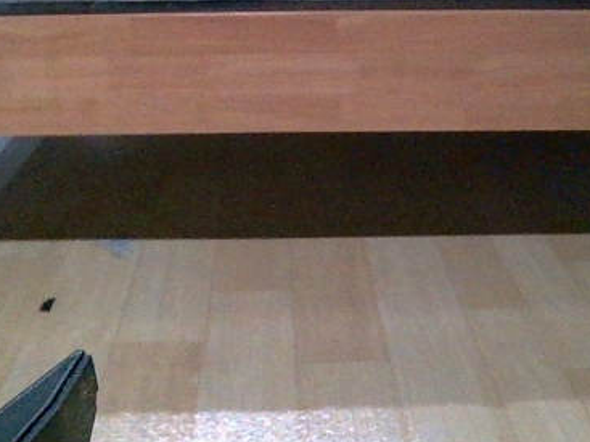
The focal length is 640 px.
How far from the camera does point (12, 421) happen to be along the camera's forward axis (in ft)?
0.268

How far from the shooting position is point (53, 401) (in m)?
0.086

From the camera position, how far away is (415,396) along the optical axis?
33.45 inches

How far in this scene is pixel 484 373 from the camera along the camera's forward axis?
88.3 cm

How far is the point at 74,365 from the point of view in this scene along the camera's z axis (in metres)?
0.095
